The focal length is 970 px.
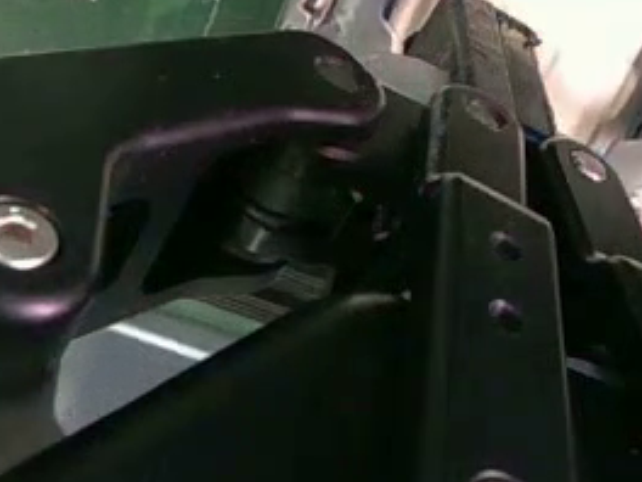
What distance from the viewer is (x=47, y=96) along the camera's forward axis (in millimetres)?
86

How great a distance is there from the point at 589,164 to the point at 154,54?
6.1 cm

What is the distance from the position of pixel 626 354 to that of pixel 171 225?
0.157 feet

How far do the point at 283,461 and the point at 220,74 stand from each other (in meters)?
0.04

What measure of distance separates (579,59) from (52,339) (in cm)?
12.3

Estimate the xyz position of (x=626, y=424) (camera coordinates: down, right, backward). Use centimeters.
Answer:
(1.7, 2.8, -9.0)

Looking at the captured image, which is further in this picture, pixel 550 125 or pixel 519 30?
pixel 519 30

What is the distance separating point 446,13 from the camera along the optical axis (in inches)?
6.07

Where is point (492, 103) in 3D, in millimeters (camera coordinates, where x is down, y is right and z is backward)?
(-18, 23, -125)

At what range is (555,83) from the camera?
0.17 meters

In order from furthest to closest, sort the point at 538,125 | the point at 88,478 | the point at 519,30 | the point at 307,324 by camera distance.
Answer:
the point at 519,30 → the point at 538,125 → the point at 307,324 → the point at 88,478

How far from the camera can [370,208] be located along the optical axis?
0.12 m

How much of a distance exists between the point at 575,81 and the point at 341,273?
77mm

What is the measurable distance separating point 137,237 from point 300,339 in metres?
0.03

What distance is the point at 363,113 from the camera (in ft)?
0.36

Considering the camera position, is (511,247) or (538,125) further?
(538,125)

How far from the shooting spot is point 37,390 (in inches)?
2.97

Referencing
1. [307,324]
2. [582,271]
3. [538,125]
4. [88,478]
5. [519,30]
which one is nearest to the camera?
[88,478]

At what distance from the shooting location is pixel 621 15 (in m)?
0.16

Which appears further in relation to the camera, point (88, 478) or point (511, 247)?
point (511, 247)

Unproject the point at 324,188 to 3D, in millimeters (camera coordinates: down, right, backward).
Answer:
(-6, 1, -110)

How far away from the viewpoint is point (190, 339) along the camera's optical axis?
0.22 metres

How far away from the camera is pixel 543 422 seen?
74mm
